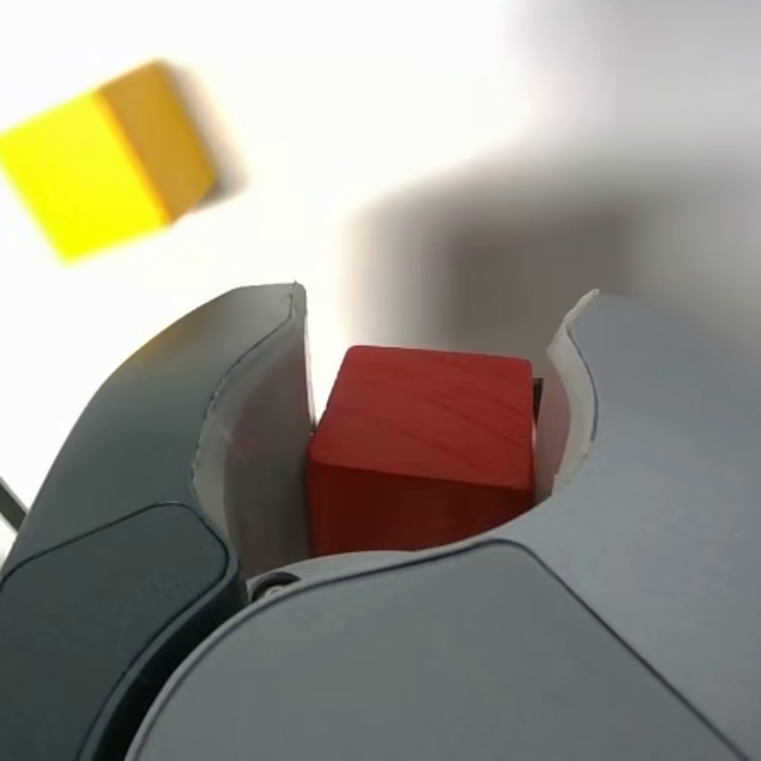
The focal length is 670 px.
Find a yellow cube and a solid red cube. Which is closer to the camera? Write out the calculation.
Yellow cube: pixel (113, 163), depth: about 17.3 cm
Solid red cube: pixel (395, 479), depth: about 10.8 cm
Depths: 10.8 < 17.3
Answer: solid red cube
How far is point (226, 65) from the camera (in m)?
0.19
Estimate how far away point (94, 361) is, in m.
0.27
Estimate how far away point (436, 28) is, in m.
0.17
